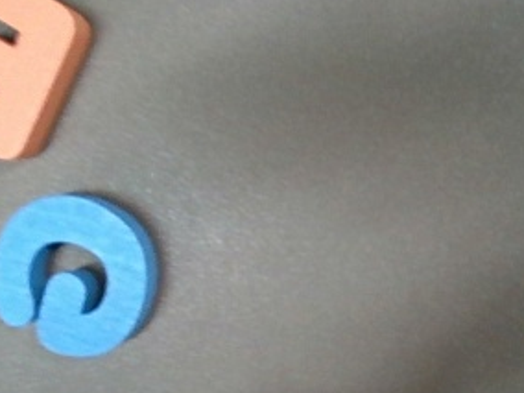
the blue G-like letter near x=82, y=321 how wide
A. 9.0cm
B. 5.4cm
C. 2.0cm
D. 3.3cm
D
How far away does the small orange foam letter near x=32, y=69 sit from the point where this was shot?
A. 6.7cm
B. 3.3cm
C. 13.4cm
C
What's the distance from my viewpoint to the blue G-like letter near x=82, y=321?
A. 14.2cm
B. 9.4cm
A
